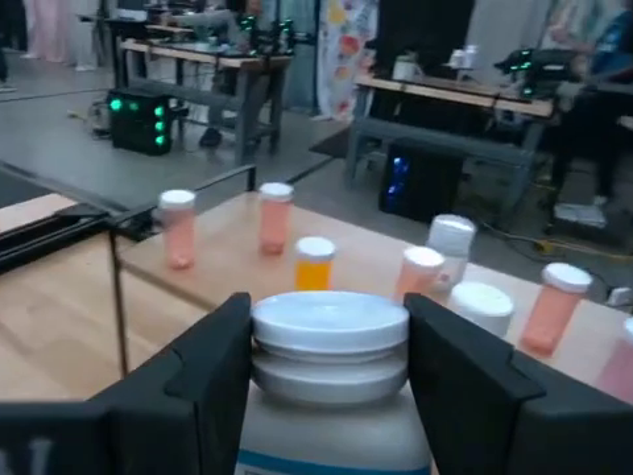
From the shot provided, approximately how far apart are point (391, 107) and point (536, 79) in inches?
34.99

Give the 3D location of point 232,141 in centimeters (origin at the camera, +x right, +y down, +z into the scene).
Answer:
(-69.5, -79.0, 351.0)

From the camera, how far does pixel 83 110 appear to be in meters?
4.072

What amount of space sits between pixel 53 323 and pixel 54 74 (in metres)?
5.771

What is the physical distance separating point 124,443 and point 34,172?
3.199m

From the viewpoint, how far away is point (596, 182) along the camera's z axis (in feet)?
11.335

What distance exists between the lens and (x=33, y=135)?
3251mm

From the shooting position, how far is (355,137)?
316.0 cm

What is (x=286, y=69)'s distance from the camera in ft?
11.158

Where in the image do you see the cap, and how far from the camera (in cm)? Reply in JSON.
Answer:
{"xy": [329, 376], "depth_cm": 8.7}

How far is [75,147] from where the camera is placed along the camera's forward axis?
10.267 ft

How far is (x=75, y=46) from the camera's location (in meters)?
4.833

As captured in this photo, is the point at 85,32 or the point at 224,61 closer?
the point at 224,61

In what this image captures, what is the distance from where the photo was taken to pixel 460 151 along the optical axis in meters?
2.749

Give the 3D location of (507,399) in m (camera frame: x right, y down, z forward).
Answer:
(0.028, 0.024, 0.064)

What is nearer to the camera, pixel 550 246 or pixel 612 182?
pixel 550 246

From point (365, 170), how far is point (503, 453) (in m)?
3.545

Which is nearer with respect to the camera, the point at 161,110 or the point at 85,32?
the point at 161,110
